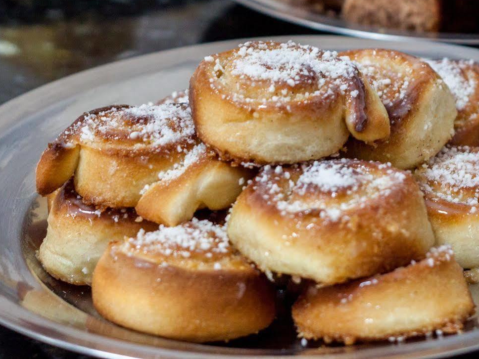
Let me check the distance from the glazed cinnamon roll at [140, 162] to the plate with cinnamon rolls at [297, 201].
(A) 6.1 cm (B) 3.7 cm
(A)
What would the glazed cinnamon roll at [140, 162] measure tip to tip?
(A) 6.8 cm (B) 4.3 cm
(A)
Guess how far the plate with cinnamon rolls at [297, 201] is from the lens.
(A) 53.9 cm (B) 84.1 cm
(A)
